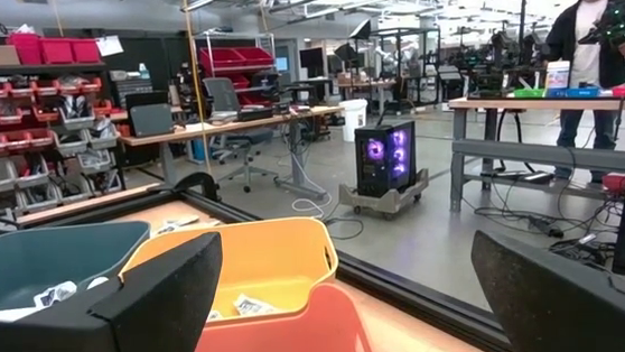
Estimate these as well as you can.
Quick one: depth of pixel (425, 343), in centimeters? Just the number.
34.5

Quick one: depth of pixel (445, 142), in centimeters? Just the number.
432.0

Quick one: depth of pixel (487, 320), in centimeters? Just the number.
34.8

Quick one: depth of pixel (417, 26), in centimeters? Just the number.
506.1

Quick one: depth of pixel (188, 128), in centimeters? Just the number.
262.6

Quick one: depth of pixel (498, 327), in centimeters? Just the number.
33.5

